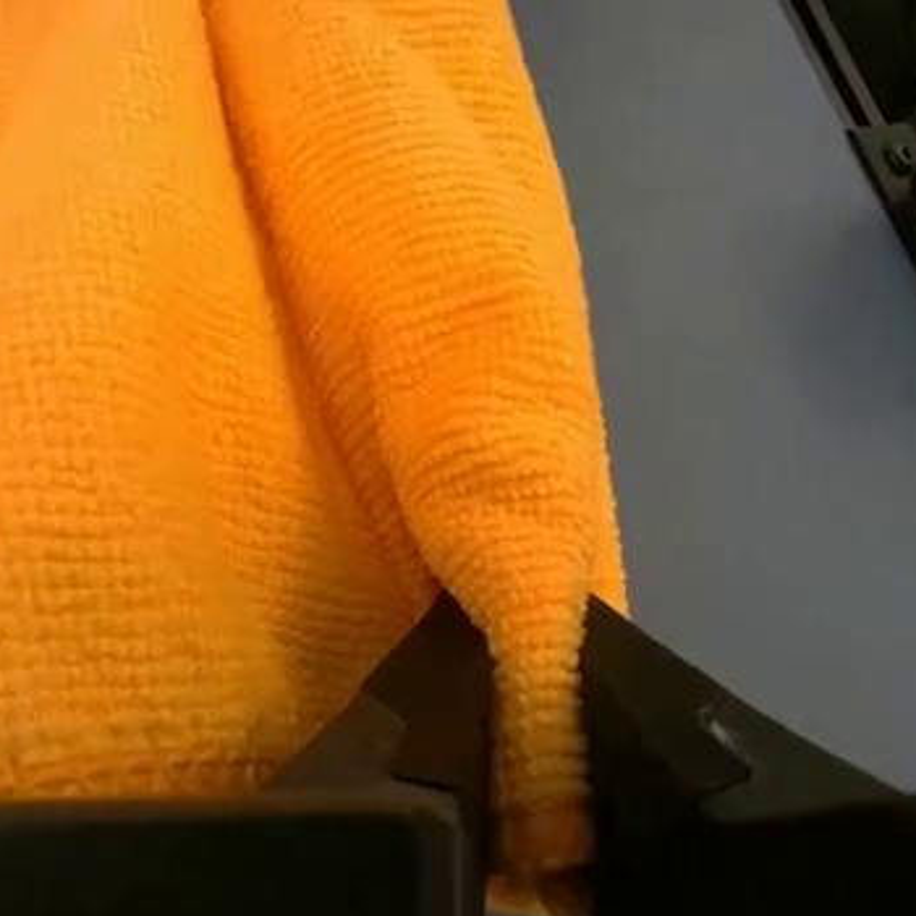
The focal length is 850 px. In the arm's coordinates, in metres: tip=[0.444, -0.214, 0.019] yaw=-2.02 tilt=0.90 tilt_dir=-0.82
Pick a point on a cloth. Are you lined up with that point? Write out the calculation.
Cloth: at (98, 365)
Going straight down, the gripper lands at: (517, 625)
Error right in the picture ~ -0.055 m
Error up in the picture ~ 0.018 m
Picture right, in the arm's axes = (cos(yaw), sin(yaw)) = (cos(-2.02), sin(-2.02)) = (-0.434, -0.901)
Picture up, in the arm's axes = (-sin(yaw), cos(yaw)) = (0.901, -0.434)
Move = error right * picture right + error up * picture up = -0.055 * (-0.434, -0.901) + 0.018 * (0.901, -0.434) = (0.040, 0.042) m
Goal = tip + move = (0.444, -0.214) + (0.040, 0.042) = (0.484, -0.172) m
Distance to move = sqrt(0.040**2 + 0.042**2) = 0.058 m
Lined up (within 0.02 m)? 0.058 >= 0.02, so no
